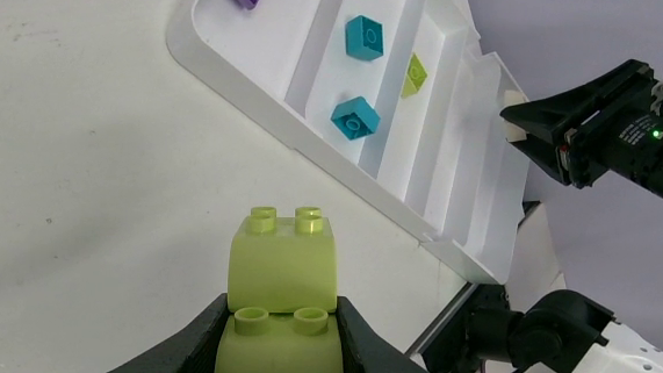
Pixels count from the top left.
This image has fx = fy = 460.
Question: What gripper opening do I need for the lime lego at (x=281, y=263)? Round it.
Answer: 0.03 m

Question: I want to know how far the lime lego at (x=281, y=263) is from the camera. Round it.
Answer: 0.13 m

